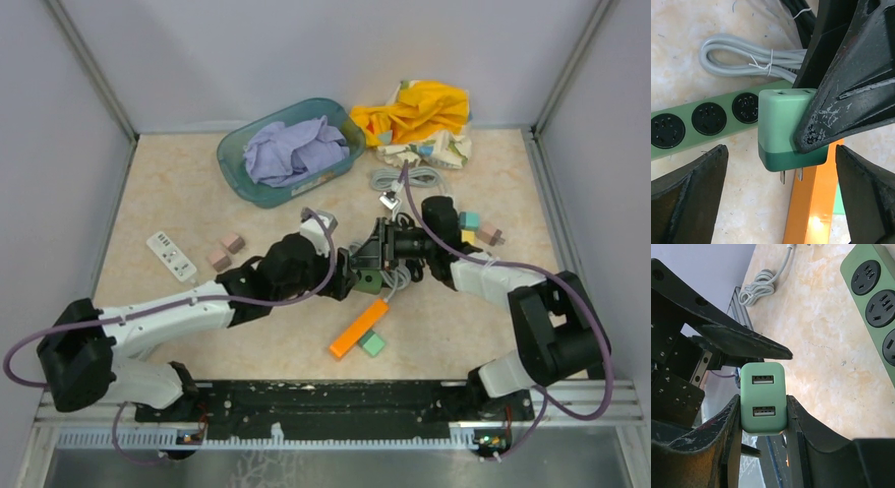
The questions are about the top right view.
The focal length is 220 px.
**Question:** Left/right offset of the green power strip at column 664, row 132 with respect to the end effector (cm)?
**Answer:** Left by 11.9 cm.

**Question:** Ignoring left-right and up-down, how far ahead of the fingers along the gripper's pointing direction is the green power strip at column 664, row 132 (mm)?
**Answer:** Roughly 53 mm.

